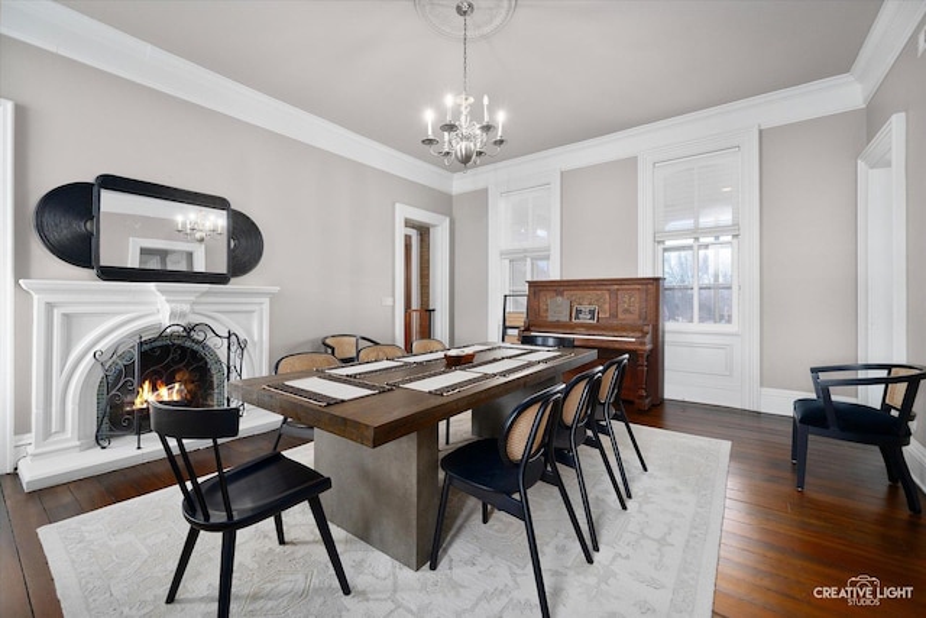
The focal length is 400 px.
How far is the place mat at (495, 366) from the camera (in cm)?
232.6
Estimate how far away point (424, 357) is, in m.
2.717
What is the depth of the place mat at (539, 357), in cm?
273.2
